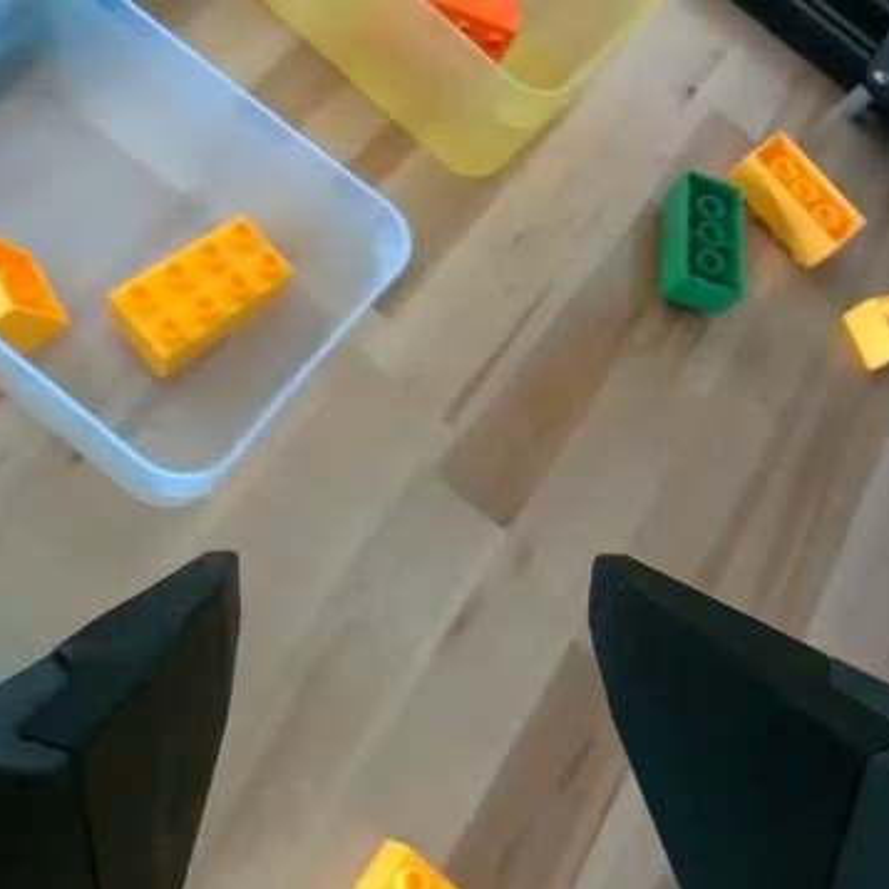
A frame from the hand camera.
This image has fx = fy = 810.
Prompt: If the yellow studded plastic brick seen at (197, 296) slid into the yellow block seen at (793, 197), which way would the yellow block seen at (793, 197) get knocked from the camera's view, right or left?
Response: Right

Prompt: If the yellow studded plastic brick seen at (197, 296) were removed, would the number of items to the right of the gripper, from the camera's view, go down?
Response: No

Prompt: Does the yellow block seen at (793, 197) lie within pixel columns width / 2 to width?
Response: Yes

